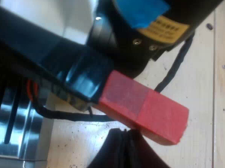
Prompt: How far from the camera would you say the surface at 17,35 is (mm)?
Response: Roughly 118 millimeters.

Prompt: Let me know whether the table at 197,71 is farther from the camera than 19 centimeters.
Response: Yes.

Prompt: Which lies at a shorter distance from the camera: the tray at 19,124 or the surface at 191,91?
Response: The tray at 19,124.

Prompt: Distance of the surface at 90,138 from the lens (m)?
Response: Roughly 0.293 meters.

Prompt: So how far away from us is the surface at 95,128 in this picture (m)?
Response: Roughly 0.298 meters.

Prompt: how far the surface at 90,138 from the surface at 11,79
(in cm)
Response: Roughly 12.0 centimeters.

